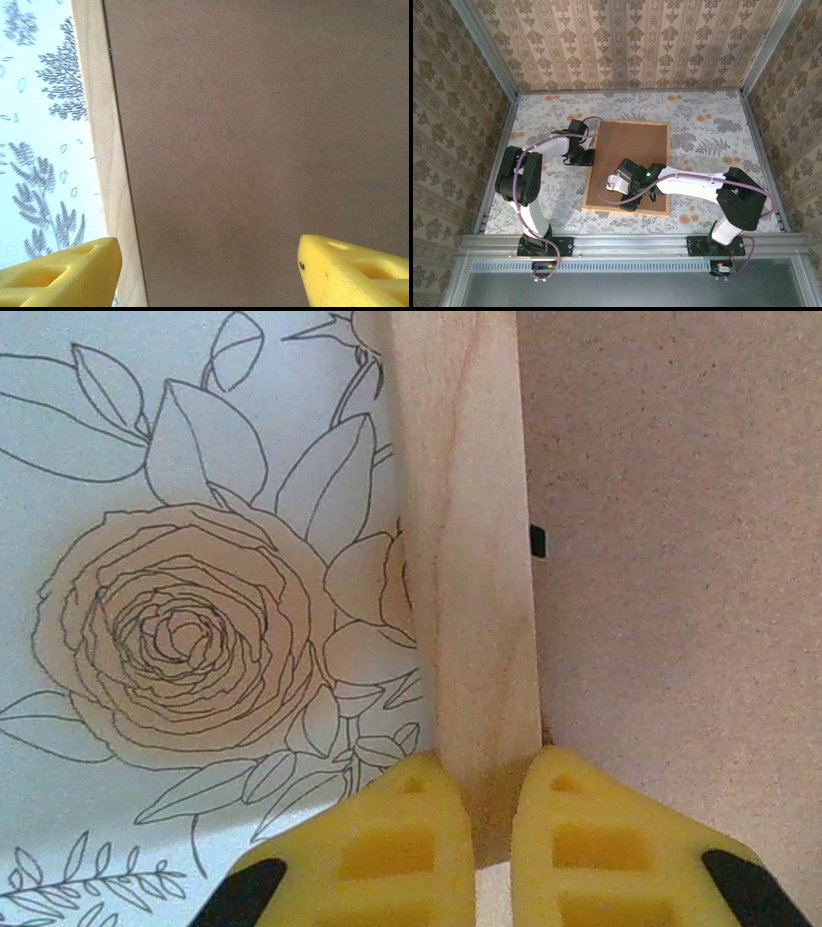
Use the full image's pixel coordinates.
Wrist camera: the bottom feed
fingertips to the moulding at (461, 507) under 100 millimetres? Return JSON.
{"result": true}
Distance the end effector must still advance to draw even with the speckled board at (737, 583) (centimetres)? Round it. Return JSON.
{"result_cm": 2}
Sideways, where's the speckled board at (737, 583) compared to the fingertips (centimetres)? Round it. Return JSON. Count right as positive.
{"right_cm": 4}
